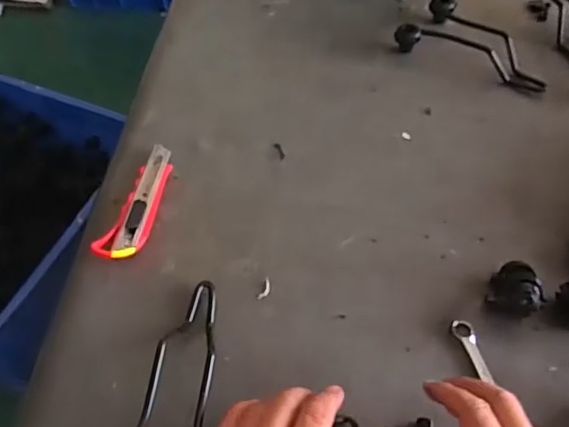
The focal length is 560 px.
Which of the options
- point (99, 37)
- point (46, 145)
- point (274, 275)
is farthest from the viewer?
point (99, 37)

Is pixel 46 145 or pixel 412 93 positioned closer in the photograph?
pixel 412 93

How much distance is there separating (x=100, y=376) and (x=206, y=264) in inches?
5.72

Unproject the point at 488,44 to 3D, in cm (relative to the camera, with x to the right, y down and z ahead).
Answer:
(26.1, -21.7, 73.6)

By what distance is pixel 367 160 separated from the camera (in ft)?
2.109

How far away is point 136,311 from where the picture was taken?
1.686 feet

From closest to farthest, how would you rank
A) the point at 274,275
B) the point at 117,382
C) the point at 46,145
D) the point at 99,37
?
the point at 117,382 → the point at 274,275 → the point at 46,145 → the point at 99,37

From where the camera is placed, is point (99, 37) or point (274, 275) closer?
point (274, 275)

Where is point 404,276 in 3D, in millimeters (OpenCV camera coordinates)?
(118, 62, 560)

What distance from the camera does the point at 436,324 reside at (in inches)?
20.89

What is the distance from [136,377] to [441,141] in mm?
431

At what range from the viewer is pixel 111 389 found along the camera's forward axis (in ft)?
1.549

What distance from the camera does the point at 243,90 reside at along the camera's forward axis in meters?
0.695

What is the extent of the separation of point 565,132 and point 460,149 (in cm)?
12.9

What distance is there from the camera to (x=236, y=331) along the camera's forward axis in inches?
20.07

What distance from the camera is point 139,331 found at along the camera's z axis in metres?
0.501

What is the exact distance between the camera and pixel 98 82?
191.3cm

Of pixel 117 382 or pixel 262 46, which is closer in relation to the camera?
pixel 117 382

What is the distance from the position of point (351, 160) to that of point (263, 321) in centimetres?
22.4

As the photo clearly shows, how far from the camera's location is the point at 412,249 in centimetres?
57.9

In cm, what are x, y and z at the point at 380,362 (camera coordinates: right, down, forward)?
(8.5, 13.3, 50.5)

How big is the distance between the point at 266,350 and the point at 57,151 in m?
0.919

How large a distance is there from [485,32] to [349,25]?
0.177m
